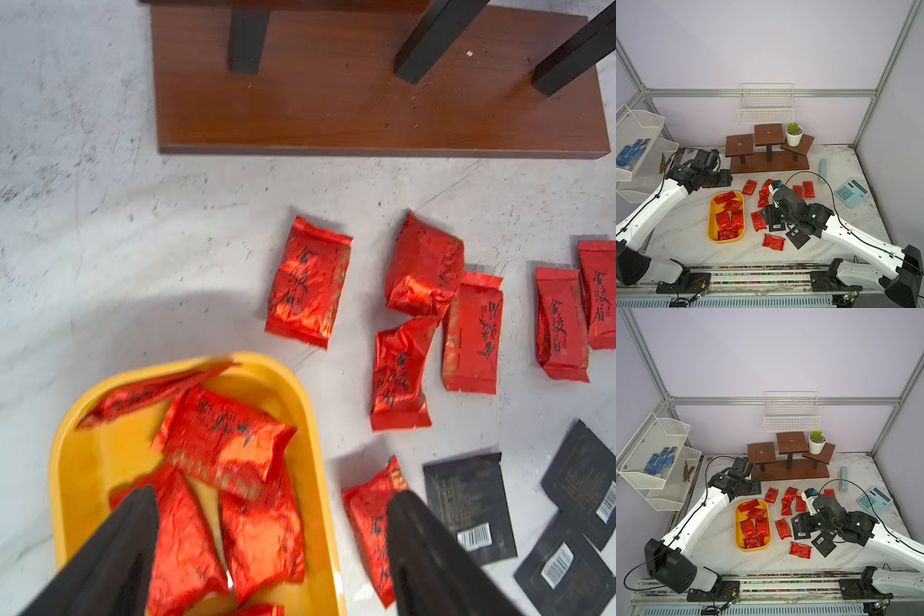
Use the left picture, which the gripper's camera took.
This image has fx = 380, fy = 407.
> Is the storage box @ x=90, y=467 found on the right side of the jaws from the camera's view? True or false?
false
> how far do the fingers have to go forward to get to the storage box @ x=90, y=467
0.124 m
